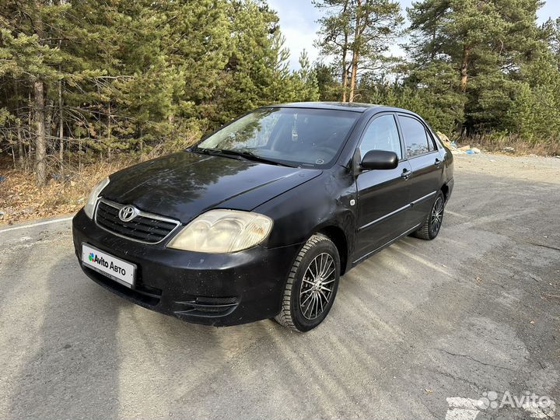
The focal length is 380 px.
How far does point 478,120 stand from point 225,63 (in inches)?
827

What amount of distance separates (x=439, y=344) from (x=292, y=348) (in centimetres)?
105

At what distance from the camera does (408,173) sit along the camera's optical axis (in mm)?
3795

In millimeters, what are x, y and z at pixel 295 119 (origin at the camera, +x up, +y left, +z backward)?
(868, -145, -3598)

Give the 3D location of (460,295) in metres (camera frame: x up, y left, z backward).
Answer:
(-0.78, -1.64, -3.41)

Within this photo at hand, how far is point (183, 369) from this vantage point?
223 cm

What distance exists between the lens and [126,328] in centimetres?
258

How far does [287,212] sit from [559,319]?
2.52 m

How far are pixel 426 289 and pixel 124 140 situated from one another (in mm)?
8198

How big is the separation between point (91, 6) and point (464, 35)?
79.0 ft

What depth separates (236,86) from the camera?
1477 cm

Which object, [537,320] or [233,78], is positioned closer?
[537,320]

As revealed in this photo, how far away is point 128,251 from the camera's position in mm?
2262

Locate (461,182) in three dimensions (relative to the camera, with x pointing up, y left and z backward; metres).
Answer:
(0.71, -4.65, -9.62)

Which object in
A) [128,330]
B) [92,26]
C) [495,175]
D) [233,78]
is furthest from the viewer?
[233,78]

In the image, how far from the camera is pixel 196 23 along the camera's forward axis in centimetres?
1129

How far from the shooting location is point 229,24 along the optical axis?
1299 centimetres

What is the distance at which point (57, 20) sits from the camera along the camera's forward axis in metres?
6.85

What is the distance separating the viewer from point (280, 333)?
8.73 ft

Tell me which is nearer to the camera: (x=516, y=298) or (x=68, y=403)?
(x=68, y=403)

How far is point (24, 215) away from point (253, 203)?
15.9 feet

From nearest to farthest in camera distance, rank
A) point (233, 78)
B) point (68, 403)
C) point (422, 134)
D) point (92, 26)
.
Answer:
point (68, 403), point (422, 134), point (92, 26), point (233, 78)

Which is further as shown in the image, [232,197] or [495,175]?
[495,175]
